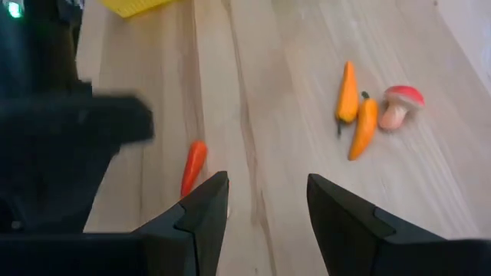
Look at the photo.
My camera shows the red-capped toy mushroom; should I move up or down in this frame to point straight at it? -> up
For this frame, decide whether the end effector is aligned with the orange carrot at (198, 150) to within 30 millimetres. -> no
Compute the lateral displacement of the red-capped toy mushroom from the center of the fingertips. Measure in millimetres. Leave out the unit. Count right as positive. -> +105
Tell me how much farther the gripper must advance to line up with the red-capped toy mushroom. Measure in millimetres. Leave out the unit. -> 85
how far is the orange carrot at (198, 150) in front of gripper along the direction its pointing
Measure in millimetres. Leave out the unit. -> 115
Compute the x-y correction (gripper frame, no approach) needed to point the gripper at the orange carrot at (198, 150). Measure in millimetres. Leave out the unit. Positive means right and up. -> [-56, -34]
